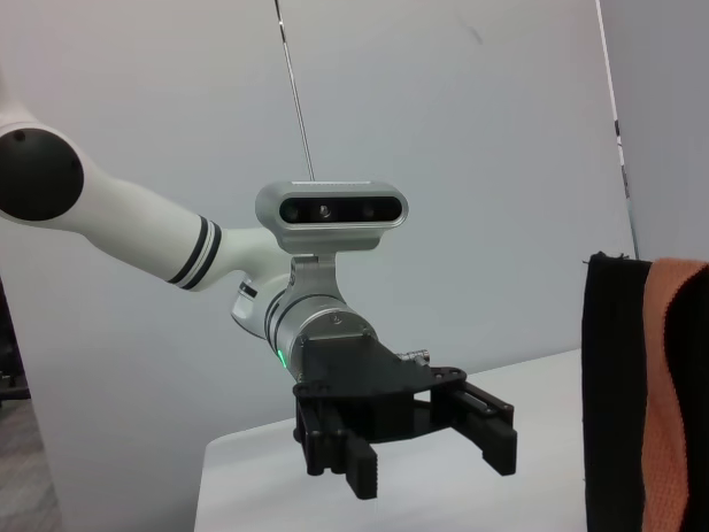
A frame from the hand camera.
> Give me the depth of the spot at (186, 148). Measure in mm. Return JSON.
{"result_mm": 883}
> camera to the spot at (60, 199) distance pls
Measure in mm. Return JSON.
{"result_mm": 492}
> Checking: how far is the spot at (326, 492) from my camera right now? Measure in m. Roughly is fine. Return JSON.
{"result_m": 0.64}
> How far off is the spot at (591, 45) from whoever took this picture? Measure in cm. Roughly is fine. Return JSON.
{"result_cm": 95}
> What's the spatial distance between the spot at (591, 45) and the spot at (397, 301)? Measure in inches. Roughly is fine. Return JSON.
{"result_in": 17}
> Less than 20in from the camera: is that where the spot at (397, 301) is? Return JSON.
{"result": false}
